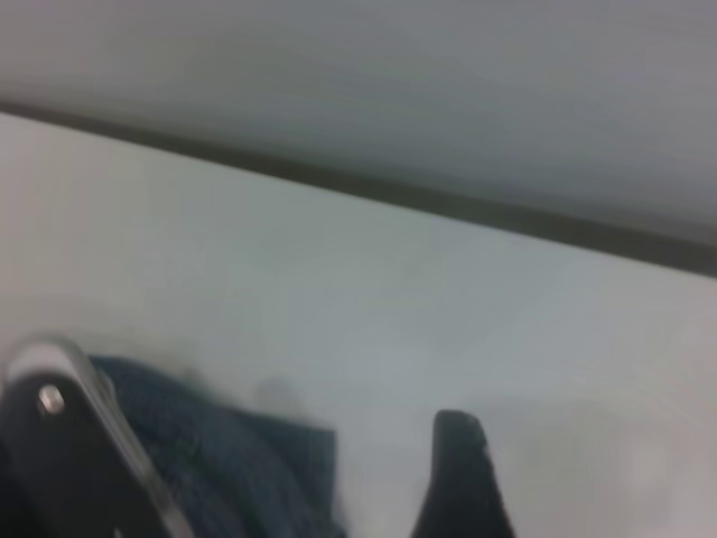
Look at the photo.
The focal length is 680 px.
The image puts the surface at column 466, row 224 at a depth of fifty-five centimetres.
The image puts the surface at column 580, row 228 at a depth of sixty-two centimetres.
Seen from the camera, of the surface at column 220, row 460 and the surface at column 430, row 154 the further one is the surface at column 430, row 154.
The segment joining the surface at column 466, row 224 and the surface at column 220, row 460 has a length of twenty-six centimetres.
In this image, the depth of the surface at column 232, row 186 is roughly fifty-seven centimetres.
The surface at column 454, row 257 sits fifty-four centimetres from the camera.
